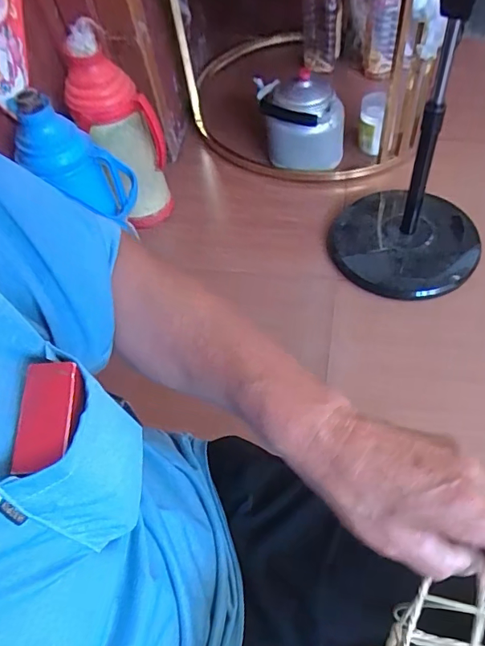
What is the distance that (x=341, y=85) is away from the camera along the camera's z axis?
1.507 m

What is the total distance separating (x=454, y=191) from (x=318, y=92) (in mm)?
434

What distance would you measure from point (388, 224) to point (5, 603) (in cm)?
115.5

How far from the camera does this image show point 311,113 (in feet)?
4.046

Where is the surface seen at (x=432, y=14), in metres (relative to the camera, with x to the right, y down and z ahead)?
(0.433, -0.636, 1.129)

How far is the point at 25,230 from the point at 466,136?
142.5 cm

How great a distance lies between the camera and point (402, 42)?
1.213 m

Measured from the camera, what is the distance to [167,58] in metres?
1.367

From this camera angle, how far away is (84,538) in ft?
0.784

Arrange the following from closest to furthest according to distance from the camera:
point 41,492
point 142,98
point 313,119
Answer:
point 41,492 → point 142,98 → point 313,119

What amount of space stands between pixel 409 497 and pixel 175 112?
1386mm

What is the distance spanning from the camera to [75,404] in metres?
0.222

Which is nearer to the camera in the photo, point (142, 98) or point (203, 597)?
point (203, 597)

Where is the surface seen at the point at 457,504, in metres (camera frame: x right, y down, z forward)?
(0.117, 0.099, 0.215)

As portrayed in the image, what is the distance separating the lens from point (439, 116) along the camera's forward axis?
37.51 inches

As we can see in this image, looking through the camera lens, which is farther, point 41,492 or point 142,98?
point 142,98

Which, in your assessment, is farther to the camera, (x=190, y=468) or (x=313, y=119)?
(x=313, y=119)

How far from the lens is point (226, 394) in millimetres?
306

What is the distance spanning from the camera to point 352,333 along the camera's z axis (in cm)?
102.2

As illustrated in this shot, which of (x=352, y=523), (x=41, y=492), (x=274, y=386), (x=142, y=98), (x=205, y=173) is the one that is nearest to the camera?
(x=41, y=492)

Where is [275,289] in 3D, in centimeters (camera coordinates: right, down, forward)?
(8.9, -5.4, 111.5)

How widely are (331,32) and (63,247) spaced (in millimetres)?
1512

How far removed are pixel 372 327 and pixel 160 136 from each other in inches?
25.39
